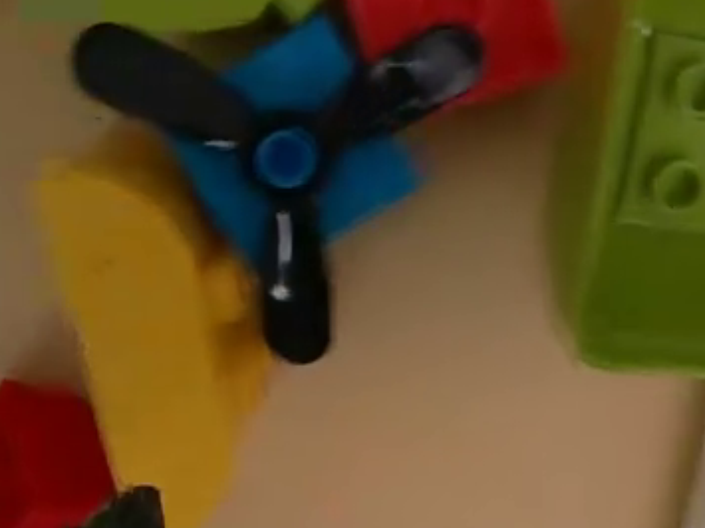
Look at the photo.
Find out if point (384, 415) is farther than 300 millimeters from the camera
no
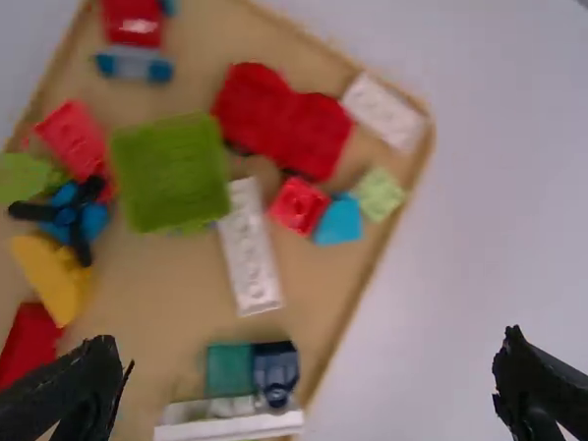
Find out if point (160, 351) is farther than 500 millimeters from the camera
no
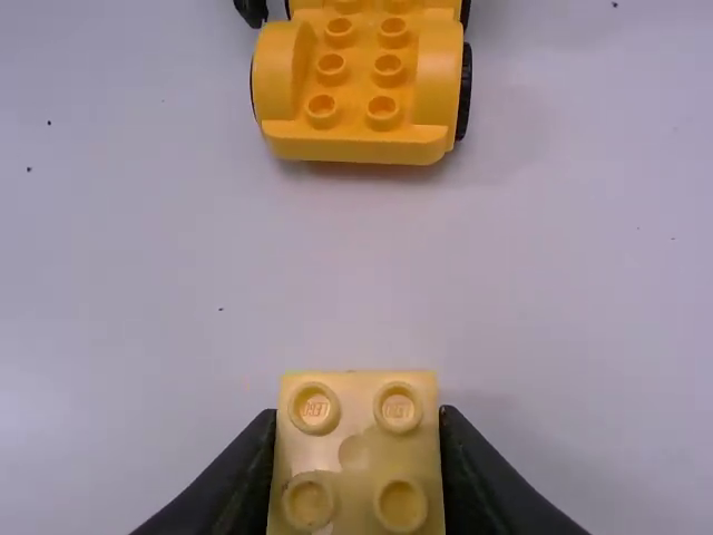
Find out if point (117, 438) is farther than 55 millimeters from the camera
yes
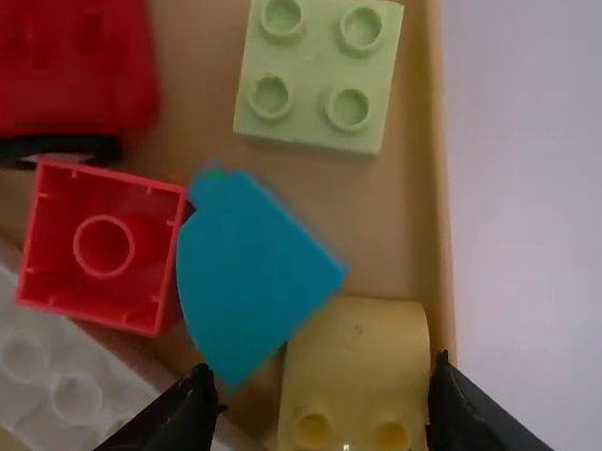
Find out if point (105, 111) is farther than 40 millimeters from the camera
yes
